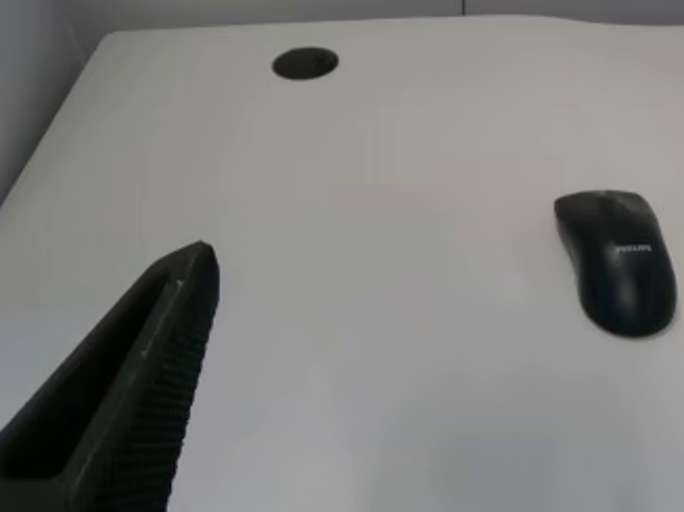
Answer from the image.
<question>Please report the distance between the lens and pixel x=147, y=425.</question>
<answer>0.091 meters</answer>
<question>What is the distance between the camera and pixel x=352, y=423?</question>
<answer>0.343 meters</answer>
<question>What is the depth value of pixel x=680, y=356?</question>
<answer>0.350 meters</answer>
<question>Is it pixel x=249, y=214 or pixel x=452, y=70 that's farther from the camera?</question>
<answer>Pixel x=452, y=70</answer>
<question>Looking at this photo, would you say pixel x=103, y=95 is nearer to the camera than pixel x=540, y=471?</question>
<answer>No</answer>
<question>distance pixel x=103, y=95 and pixel x=147, y=425</question>
<answer>0.568 meters</answer>
